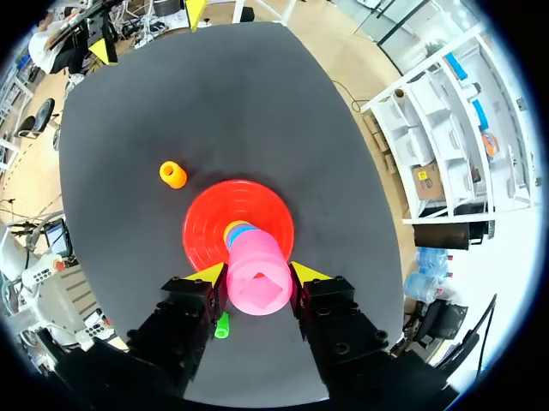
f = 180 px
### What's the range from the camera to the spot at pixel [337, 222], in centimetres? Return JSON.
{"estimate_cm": 32.4}

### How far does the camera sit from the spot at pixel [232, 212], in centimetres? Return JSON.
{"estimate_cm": 25.9}

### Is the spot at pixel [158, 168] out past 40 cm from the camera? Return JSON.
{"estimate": false}

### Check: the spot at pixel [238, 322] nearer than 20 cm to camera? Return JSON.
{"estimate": false}

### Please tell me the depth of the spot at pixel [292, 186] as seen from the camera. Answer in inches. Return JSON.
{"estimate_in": 12.1}

